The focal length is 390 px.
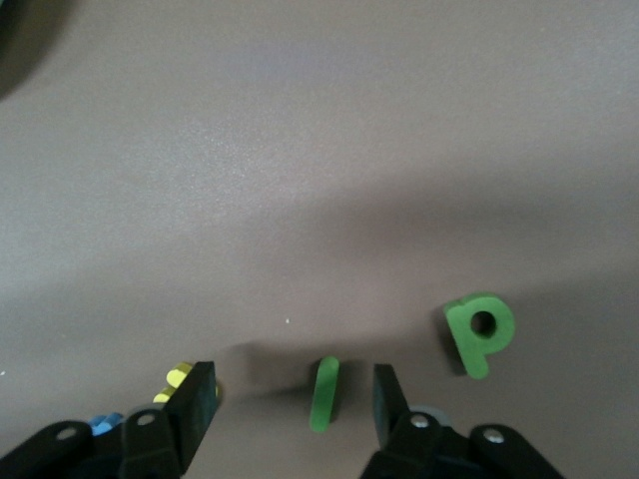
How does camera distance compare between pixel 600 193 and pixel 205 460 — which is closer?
pixel 600 193

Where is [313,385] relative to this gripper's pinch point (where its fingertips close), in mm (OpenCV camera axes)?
(7, 5, 9)

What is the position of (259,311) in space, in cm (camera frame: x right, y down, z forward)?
(-2.8, 3.1, 17.1)

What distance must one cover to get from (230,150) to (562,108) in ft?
0.437

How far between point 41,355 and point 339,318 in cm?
14.6

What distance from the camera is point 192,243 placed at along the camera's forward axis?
0.170 metres

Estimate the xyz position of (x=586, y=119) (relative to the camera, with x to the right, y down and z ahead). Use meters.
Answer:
(0.101, -0.047, 0.147)

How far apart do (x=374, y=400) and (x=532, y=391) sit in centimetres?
7.0

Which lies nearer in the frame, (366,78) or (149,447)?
(149,447)

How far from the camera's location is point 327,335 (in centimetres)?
16.9

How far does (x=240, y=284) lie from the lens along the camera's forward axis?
6.71 inches

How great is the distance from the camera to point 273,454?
7.06 inches

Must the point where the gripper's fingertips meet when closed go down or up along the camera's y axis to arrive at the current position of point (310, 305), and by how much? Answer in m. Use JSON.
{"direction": "up", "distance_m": 0.032}

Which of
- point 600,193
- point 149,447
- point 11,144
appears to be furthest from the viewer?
point 11,144

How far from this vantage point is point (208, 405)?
0.148 metres

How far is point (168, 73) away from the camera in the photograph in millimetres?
163

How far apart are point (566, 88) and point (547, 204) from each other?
1.74 inches

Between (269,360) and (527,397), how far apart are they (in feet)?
0.369

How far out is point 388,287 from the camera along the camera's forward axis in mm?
163

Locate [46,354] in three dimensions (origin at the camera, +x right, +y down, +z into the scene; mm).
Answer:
(-133, 55, 185)

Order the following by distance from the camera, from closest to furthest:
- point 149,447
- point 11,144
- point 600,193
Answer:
point 149,447, point 600,193, point 11,144

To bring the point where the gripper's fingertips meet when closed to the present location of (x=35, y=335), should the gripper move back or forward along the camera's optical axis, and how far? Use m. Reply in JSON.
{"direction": "forward", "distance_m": 0.020}

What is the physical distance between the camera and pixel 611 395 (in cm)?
15.9

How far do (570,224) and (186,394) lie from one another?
0.516 ft

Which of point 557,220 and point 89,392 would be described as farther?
point 89,392

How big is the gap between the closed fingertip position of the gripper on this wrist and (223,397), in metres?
0.040

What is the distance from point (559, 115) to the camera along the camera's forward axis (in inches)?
5.81
